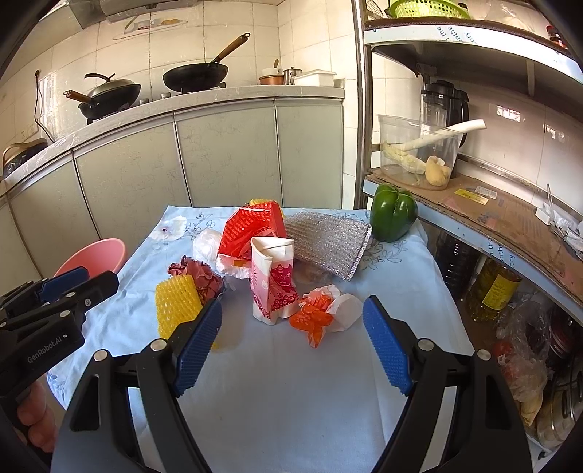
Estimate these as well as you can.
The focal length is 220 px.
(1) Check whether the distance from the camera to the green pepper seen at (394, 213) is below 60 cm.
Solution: yes
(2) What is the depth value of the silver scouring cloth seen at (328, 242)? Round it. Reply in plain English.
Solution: The silver scouring cloth seen at (328, 242) sits about 28 cm away.
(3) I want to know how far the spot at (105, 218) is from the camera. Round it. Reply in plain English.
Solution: I'd say 59 cm.
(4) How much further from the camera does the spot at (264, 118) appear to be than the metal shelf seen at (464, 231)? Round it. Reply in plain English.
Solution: Roughly 43 cm.
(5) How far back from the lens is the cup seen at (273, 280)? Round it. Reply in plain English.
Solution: About 22 cm.
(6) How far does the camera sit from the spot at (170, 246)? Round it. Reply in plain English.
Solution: 37 cm from the camera.
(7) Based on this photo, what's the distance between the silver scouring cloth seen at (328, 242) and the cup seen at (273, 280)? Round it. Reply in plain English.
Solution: 9 cm or so.
